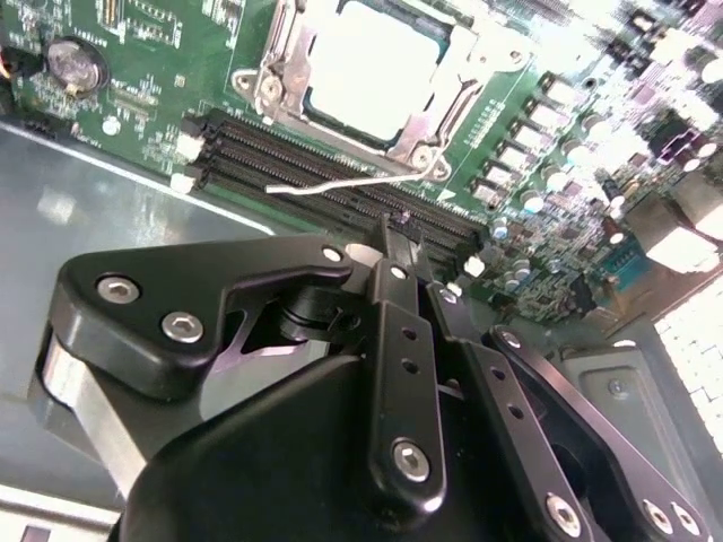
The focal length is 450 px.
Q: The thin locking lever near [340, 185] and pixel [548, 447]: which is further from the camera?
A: thin locking lever near [340, 185]
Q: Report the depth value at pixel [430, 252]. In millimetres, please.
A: 233
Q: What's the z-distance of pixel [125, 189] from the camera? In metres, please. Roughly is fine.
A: 0.21
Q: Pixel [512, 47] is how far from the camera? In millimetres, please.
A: 166
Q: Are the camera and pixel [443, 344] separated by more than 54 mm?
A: Yes
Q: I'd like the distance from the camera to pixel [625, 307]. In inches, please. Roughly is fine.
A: 9
